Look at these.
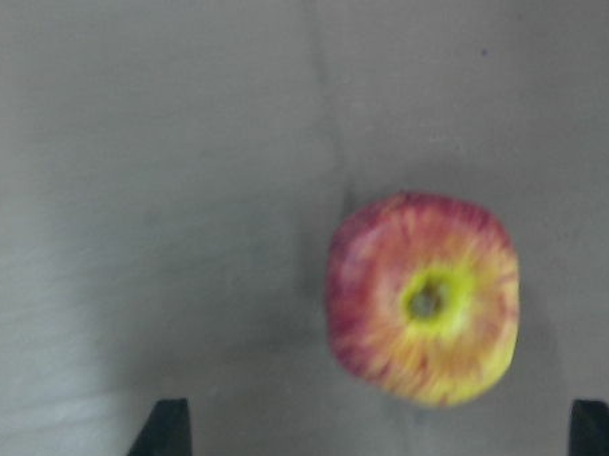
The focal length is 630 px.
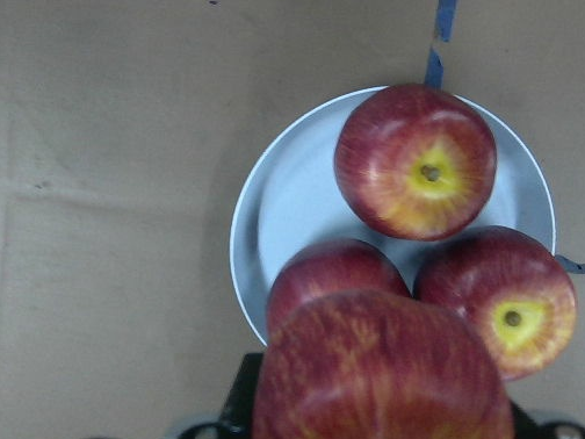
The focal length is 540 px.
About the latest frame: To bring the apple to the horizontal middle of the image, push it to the left.
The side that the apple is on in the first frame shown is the right.
